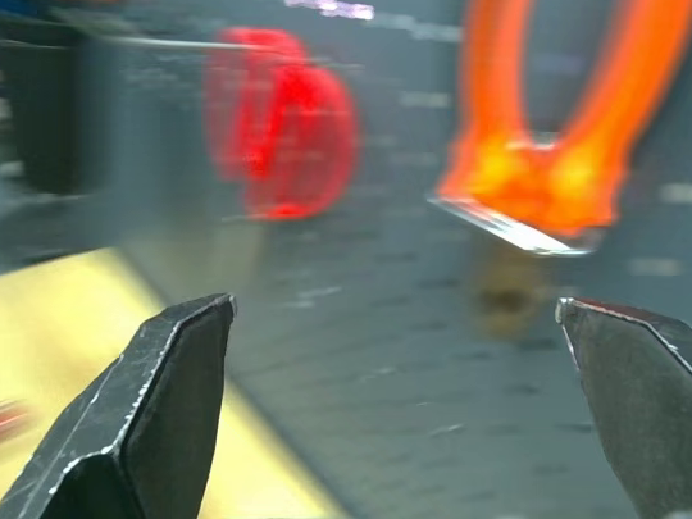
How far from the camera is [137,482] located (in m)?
0.06

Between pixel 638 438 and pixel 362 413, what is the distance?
0.25 metres

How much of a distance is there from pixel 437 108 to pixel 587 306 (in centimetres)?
13.4

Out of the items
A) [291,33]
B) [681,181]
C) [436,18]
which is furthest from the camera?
[291,33]

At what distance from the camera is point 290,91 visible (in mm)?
256

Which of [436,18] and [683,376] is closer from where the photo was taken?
[683,376]

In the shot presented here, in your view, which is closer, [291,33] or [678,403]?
[678,403]

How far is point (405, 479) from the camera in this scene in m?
0.30

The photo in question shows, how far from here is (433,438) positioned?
274mm

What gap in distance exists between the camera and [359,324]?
0.950ft

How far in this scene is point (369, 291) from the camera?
27.5cm

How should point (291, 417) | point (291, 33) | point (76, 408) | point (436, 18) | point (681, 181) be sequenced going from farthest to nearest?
point (291, 417) → point (291, 33) → point (436, 18) → point (681, 181) → point (76, 408)

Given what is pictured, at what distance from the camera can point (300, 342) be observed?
0.34 metres

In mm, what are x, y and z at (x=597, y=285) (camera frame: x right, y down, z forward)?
(90, 9, 178)

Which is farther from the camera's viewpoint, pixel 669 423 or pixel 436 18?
pixel 436 18

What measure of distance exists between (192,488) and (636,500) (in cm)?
6.9

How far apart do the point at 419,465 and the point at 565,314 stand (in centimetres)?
21.5

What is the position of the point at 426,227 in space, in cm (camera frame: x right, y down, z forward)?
(3.7, -1.5, 23.3)

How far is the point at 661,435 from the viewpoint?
7.2 centimetres

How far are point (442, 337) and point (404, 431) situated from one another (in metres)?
0.07

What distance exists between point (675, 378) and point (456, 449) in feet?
0.69

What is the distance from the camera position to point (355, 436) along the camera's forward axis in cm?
32.7

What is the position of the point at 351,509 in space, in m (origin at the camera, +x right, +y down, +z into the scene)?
(0.004, 0.169, 0.341)
